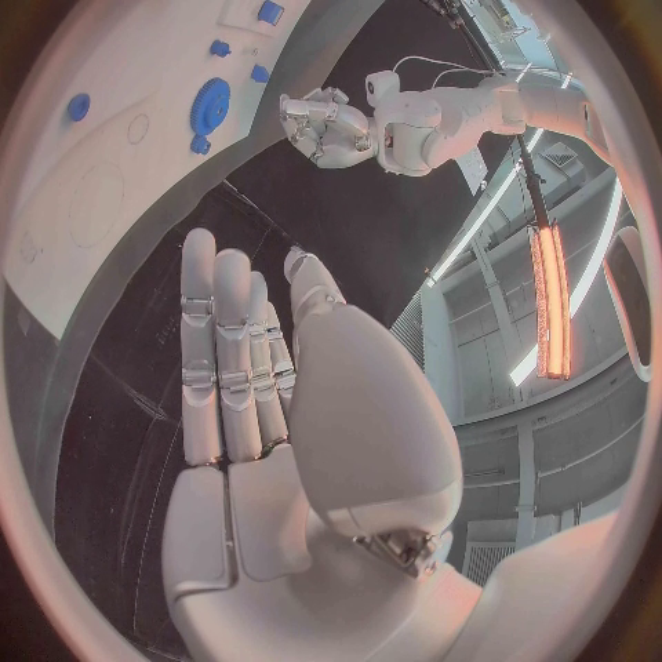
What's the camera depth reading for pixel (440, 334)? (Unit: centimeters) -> 214.5 centimetres
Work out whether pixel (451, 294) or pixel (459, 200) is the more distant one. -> pixel (451, 294)
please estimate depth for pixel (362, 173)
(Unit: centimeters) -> 81.0 centimetres
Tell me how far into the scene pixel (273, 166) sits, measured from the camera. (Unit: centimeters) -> 75.5 centimetres
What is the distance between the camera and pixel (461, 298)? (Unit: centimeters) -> 256.0 centimetres
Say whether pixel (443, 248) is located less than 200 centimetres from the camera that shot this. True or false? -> true
